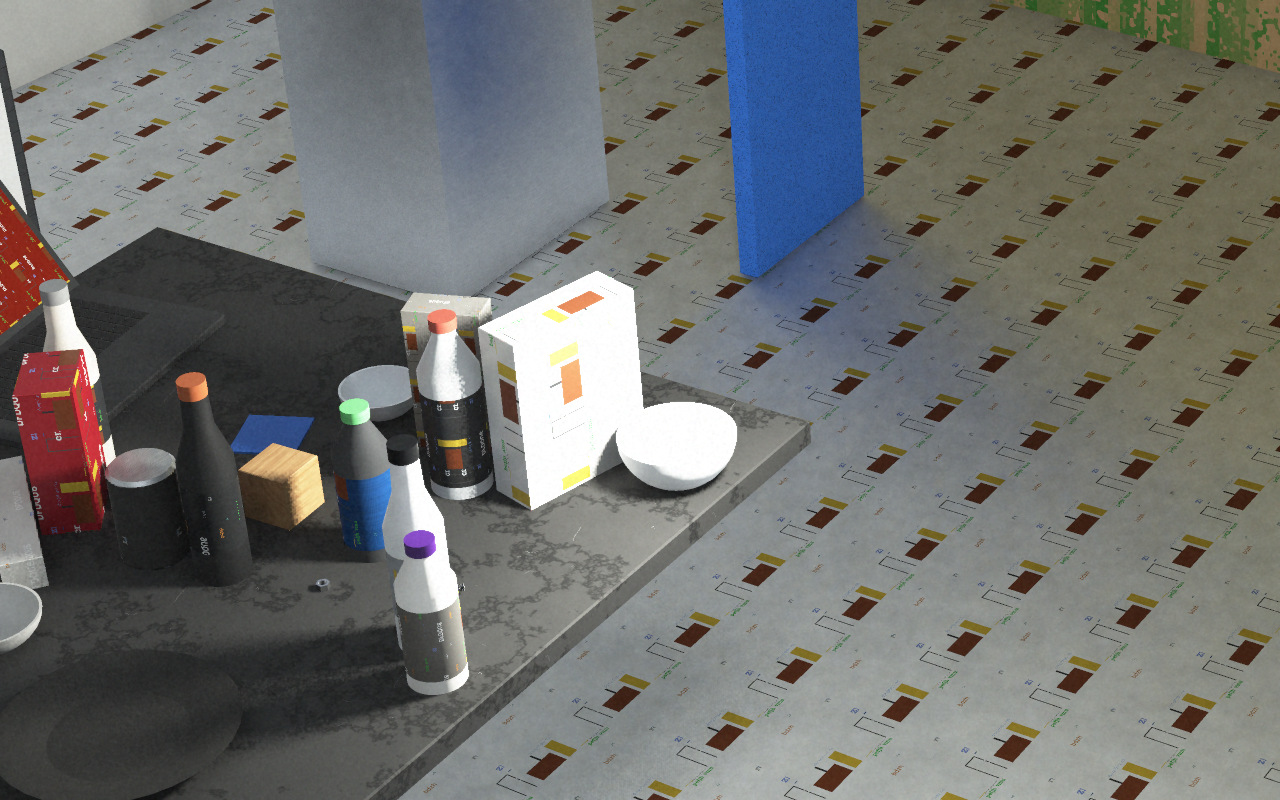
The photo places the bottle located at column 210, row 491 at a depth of two hundred ninety-five centimetres.
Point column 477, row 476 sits three hundred eleven centimetres from the camera.
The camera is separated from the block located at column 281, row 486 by three hundred six centimetres.
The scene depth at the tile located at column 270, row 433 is three hundred twenty-six centimetres.
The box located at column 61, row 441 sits three hundred six centimetres from the camera.
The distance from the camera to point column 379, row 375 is three hundred thirty-one centimetres.
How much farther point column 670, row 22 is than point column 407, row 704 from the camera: three hundred five centimetres.
